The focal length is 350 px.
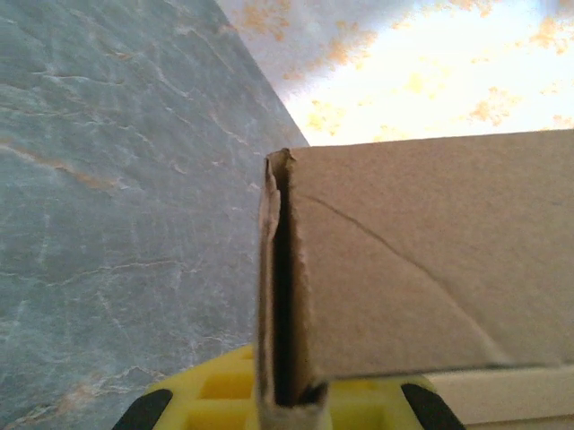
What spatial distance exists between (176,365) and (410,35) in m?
0.36

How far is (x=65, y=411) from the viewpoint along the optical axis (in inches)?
5.65

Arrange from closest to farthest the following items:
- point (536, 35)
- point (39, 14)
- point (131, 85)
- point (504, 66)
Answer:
point (39, 14) < point (131, 85) < point (536, 35) < point (504, 66)

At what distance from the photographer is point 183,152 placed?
0.25 metres

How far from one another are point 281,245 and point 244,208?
0.766 ft

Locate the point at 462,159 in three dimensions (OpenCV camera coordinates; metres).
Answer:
(0.036, -0.011, 0.069)

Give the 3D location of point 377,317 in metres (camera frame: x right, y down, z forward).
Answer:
(0.014, 0.015, 0.053)

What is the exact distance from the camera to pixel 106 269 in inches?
6.87

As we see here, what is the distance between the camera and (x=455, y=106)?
414 millimetres

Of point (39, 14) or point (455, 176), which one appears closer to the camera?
point (455, 176)

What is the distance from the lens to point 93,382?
15.6 cm

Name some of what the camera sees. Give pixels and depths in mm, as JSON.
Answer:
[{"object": "paper box", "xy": [430, 251], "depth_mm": 58}]

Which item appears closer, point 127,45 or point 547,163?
point 547,163

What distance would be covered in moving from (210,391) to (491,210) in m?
0.06

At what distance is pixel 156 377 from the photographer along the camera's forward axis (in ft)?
0.61

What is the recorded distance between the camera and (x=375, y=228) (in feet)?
0.20

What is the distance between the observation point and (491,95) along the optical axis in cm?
39.9

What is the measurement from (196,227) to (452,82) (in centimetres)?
32.9
